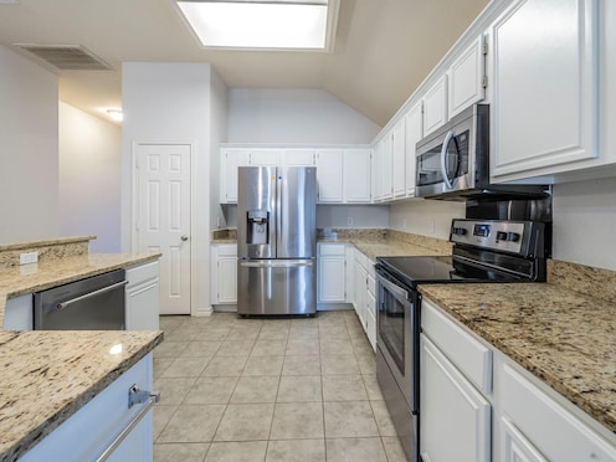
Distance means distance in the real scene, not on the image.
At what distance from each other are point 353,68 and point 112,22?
7.77 ft

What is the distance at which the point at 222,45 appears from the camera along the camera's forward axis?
3098 mm

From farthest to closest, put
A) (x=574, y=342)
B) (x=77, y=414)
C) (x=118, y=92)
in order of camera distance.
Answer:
(x=118, y=92), (x=574, y=342), (x=77, y=414)

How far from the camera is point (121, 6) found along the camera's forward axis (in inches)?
111

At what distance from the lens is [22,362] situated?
73 centimetres

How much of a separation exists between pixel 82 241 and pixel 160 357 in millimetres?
1126

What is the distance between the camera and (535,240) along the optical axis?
1.39m

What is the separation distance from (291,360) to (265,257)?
1323 millimetres

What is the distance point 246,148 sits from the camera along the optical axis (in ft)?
13.3

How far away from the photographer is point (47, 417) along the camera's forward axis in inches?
20.9

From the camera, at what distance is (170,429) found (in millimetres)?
1832

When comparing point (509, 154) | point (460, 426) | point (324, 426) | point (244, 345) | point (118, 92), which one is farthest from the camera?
point (118, 92)

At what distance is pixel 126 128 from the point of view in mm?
3801

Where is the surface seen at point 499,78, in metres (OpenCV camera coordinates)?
(0.82, -0.65, 1.28)

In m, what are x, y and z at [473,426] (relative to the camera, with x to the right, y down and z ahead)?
(0.52, 0.61, 0.95)

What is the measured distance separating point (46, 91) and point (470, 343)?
17.4 feet

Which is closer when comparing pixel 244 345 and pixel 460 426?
pixel 460 426

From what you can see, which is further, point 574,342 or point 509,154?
point 509,154

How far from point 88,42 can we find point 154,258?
258 centimetres

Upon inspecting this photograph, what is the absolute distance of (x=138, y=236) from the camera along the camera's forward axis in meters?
3.83

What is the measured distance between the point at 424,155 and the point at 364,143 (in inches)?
98.7

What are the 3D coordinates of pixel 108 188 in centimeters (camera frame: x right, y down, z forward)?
(-389, -85, 642)

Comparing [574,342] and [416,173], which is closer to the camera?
[574,342]
